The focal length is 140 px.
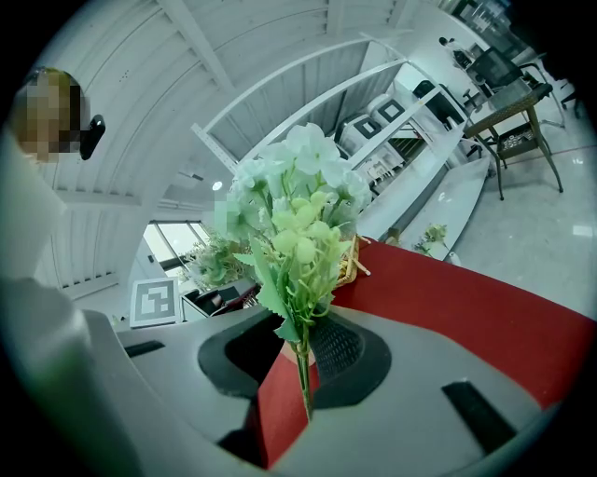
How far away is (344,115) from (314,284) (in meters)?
1.557

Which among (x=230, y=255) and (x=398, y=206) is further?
(x=398, y=206)

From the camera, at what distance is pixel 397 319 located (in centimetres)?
15.1

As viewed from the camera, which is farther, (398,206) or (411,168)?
(411,168)

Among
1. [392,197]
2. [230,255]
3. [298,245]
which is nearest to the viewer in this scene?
[298,245]

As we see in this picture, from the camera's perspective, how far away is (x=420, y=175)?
834 mm

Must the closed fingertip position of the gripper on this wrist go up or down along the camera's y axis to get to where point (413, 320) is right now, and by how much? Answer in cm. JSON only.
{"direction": "down", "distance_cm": 5.2}

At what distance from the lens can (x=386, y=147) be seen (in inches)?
107.50

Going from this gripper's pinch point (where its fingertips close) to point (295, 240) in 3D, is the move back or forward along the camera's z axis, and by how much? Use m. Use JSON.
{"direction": "back", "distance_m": 0.028}

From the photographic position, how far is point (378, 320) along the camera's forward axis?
2.60 inches

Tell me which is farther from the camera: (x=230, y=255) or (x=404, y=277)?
(x=230, y=255)

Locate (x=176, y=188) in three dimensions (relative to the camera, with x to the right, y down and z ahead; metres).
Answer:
(-4.015, -1.557, 3.632)

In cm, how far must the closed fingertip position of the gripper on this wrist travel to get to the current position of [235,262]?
18.8

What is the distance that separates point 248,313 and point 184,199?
20.106 feet

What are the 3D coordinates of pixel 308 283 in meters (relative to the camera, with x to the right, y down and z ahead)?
(0.005, 0.029, 0.084)

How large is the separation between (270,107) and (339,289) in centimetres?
139.8

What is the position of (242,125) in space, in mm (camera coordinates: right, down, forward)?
(-447, -879, 904)

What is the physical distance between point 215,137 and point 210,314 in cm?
114.6

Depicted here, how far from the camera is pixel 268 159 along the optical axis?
9.3 cm

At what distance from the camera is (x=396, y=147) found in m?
2.621

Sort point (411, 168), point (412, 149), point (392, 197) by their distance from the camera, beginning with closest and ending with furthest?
1. point (392, 197)
2. point (411, 168)
3. point (412, 149)

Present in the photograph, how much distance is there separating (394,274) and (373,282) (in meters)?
0.045

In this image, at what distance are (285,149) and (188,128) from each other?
7.119 ft

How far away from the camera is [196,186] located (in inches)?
174.65

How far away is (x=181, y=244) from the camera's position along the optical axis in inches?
164.06

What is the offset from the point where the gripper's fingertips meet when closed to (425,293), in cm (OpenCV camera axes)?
(17.7, 2.5, 3.8)

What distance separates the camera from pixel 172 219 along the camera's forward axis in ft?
14.126
